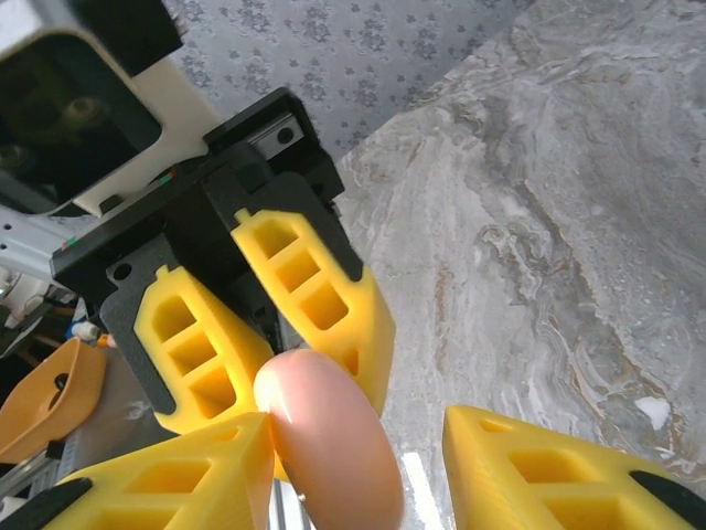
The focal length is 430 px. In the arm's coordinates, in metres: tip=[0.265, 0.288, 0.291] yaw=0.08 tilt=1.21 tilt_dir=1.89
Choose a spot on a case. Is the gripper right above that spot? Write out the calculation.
Case: at (331, 442)
Spot straight below the gripper: (359, 428)
Gap right in the picture ≈ -0.002 m
Gap up in the picture ≈ -0.005 m
Picture right, in the arm's axes = (cos(yaw), sin(yaw)) = (cos(0.08), sin(0.08)) = (0.997, 0.080)
Picture up, in the arm's axes = (-sin(yaw), cos(yaw)) = (-0.080, 0.997)
Move = gap right × picture right + gap up × picture up = -0.002 × (0.997, 0.080) + (-0.005) × (-0.080, 0.997) = (-0.002, -0.005) m
Target = tip + move = (0.265, 0.288) + (-0.002, -0.005) = (0.263, 0.283) m
Length of the move = √((-0.002)² + (-0.005)²) = 0.005 m
Lined up (within 0.02 m)? 0.005 < 0.02, so yes
